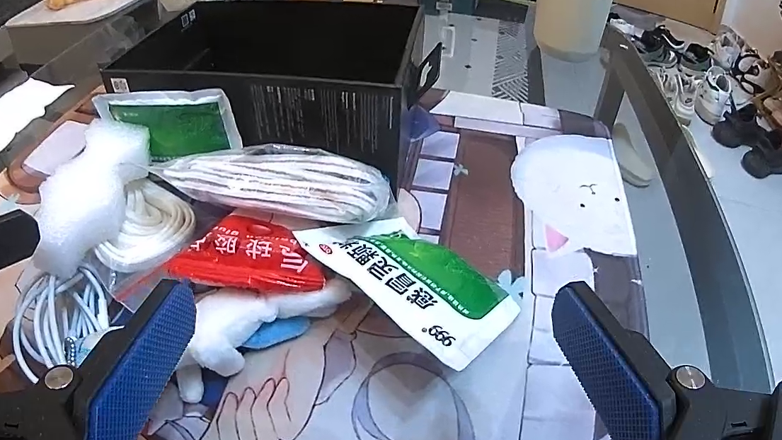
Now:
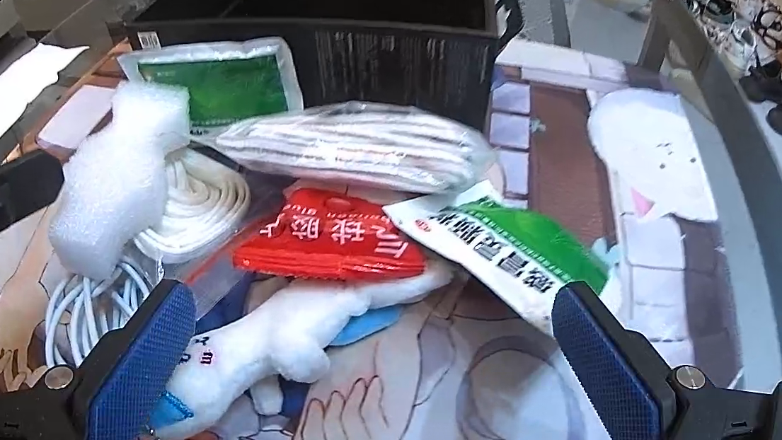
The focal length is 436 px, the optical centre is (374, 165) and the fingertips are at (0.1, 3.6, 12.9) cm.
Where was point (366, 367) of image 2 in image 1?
[277, 369]
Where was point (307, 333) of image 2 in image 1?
[222, 333]
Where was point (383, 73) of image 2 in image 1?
[307, 121]
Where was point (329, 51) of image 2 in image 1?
[262, 101]
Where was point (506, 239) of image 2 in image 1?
[398, 263]
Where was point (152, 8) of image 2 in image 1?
[124, 57]
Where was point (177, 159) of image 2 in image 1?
[138, 188]
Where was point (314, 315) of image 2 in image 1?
[230, 318]
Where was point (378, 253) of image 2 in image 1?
[283, 268]
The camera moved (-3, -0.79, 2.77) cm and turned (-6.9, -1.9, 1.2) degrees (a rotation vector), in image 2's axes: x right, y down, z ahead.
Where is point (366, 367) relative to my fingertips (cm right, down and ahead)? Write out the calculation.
In image 1: (277, 369)
Lens distortion: too large to triangulate
Estimated depth ≈ 14.4 cm
Right of the camera ≈ -0.3 cm
Down from the camera ≈ 7.2 cm
From the fingertips = (right, down, depth) - fingertips = (-0.3, 7.2, 14.4) - (0.1, 3.6, 12.9) = (-0.4, 3.6, 1.5) cm
Would the fingertips close on that exact spot? no
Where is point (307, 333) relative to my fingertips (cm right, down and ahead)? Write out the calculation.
In image 1: (222, 333)
Lens distortion: too large to triangulate
Estimated depth ≈ 12.7 cm
Right of the camera ≈ -2.1 cm
Down from the camera ≈ 5.2 cm
From the fingertips = (right, down, depth) - fingertips = (-2.1, 5.2, 12.7) - (0.1, 3.6, 12.9) = (-2.2, 1.6, -0.2) cm
Would the fingertips close on that exact spot? maybe
